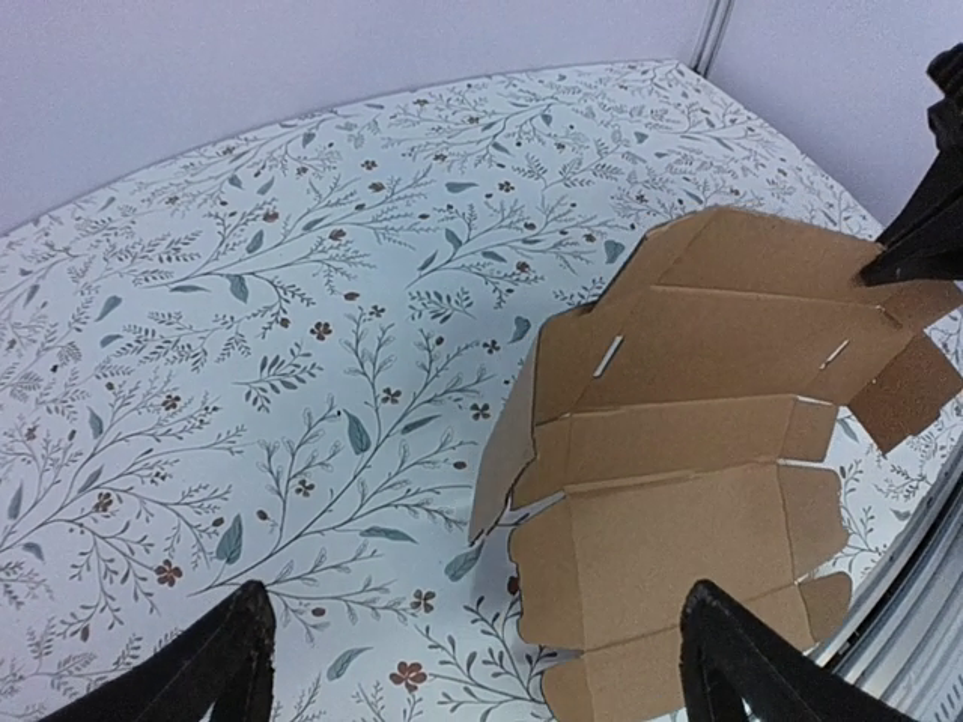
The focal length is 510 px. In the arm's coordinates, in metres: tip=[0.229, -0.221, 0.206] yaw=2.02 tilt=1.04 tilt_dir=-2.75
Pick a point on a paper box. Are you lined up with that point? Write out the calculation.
Paper box: pixel (673, 402)
Spot straight below the gripper: (443, 646)
Error right in the image: about 0.116 m
Error up in the image: about 0.117 m
Image right, in the arm's axes = (cos(yaw), sin(yaw)) = (cos(2.02), sin(2.02)) = (-0.434, 0.901)
Image up, in the arm's axes = (-sin(yaw), cos(yaw)) = (-0.901, -0.434)
Move = error right * image right + error up * image up = 0.116 * (-0.434, 0.901) + 0.117 * (-0.901, -0.434) = (-0.156, 0.054) m
Goal = tip + move = (0.229, -0.221) + (-0.156, 0.054) = (0.073, -0.167) m
Distance to move = sqrt((-0.156)^2 + 0.054^2) = 0.165 m
Lined up (within 0.02 m)? 0.165 >= 0.02, so no
